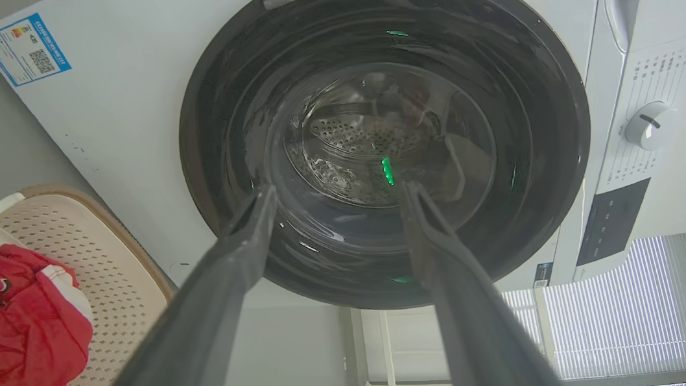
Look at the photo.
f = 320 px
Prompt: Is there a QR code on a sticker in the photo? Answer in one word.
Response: Yes

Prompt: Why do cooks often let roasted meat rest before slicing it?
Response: Resting helps the meat hold on to its juices when it is cut.

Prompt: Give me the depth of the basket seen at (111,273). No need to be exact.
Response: Roughly 467 millimeters

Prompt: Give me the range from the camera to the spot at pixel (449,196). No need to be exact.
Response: Roughly 476 millimeters

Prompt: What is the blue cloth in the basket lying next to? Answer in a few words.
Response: The cloth is red, not blue.

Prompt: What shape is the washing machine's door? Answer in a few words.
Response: It's round.

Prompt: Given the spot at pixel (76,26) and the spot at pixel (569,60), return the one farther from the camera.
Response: The spot at pixel (76,26)

